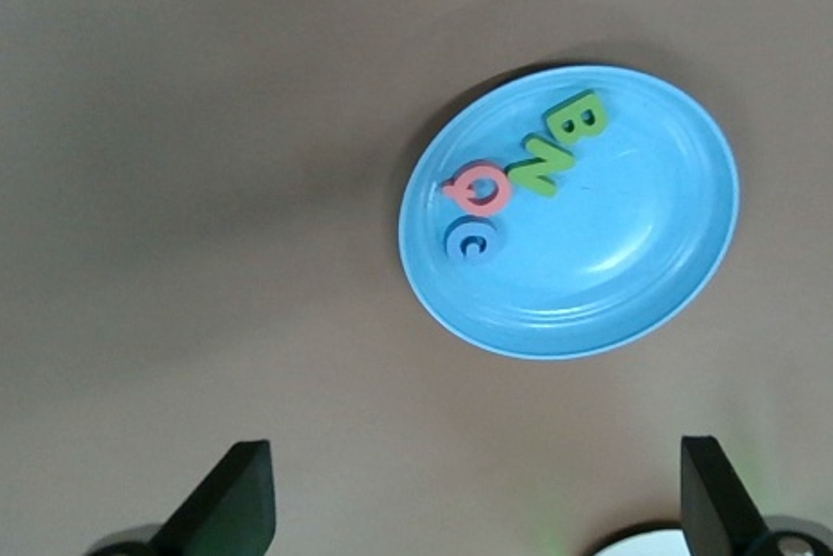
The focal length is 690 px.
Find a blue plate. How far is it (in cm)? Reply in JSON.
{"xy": [567, 274], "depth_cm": 43.8}
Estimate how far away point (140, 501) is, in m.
0.495
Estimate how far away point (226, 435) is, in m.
0.474
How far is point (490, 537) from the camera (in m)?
0.575
